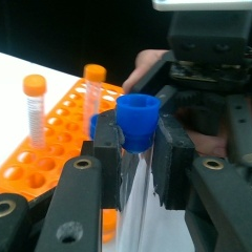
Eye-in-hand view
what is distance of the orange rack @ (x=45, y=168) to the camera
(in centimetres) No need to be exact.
Around 23 cm
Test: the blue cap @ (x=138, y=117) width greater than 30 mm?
No
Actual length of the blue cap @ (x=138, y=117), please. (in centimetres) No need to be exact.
Around 3 cm
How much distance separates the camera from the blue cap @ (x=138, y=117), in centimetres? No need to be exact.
Around 9 cm
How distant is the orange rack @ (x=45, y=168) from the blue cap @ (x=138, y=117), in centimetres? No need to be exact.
Around 17 cm
